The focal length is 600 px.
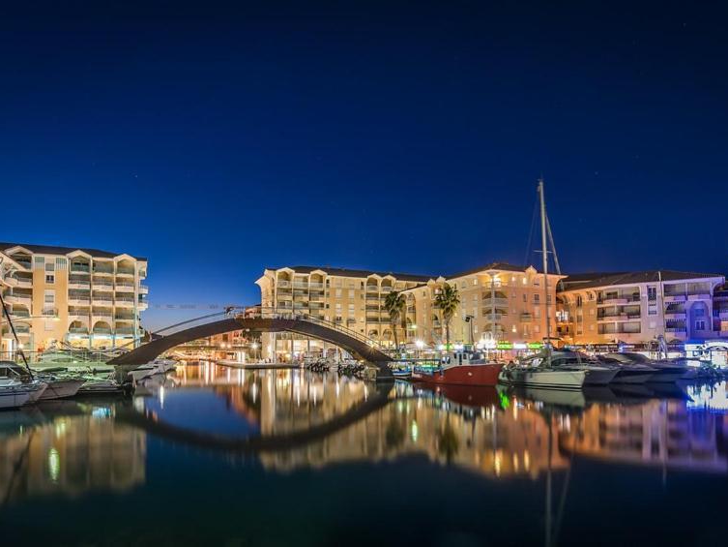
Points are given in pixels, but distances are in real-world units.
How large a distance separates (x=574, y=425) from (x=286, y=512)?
17016mm

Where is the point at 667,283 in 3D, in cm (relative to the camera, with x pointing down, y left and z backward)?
(129, -4000, -7671)

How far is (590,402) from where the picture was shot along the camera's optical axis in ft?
122

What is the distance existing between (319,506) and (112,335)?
69677mm

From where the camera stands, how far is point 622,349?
73.2 m

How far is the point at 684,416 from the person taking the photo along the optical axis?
29.1 metres

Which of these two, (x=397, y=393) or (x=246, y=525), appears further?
(x=397, y=393)

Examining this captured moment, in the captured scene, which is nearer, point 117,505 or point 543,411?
point 117,505

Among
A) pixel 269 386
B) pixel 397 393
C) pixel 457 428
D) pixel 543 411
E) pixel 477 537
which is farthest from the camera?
pixel 269 386

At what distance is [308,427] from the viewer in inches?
1094

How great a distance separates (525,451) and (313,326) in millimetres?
32561

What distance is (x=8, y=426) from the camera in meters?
27.6

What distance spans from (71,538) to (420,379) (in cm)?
4564

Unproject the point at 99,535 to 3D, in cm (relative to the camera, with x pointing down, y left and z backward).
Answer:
(526, 529, -1238)

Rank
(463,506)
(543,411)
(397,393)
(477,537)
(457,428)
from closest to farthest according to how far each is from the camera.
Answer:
(477,537) → (463,506) → (457,428) → (543,411) → (397,393)

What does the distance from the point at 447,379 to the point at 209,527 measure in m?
42.2

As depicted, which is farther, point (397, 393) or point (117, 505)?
point (397, 393)

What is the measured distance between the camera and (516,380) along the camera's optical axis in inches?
2028

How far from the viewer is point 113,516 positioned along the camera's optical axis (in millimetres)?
13769

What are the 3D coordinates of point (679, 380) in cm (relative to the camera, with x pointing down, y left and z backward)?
(1023, -3003, -5540)

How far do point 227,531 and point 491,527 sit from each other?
5.53 metres

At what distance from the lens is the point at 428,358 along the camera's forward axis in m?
73.0

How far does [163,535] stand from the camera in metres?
12.4
